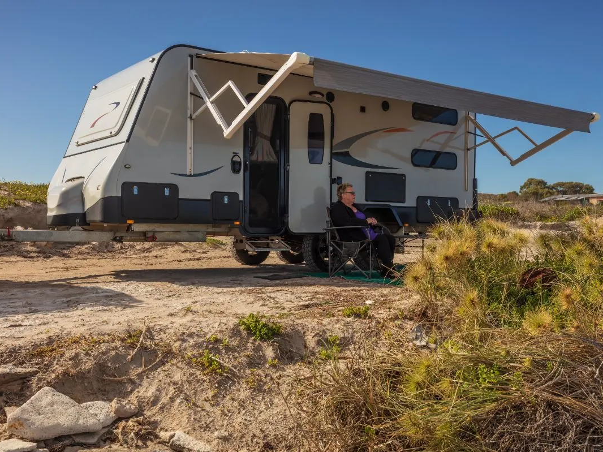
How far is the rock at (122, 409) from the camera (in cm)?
355.3
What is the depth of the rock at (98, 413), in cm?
349.2
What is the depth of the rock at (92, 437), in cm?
335.5
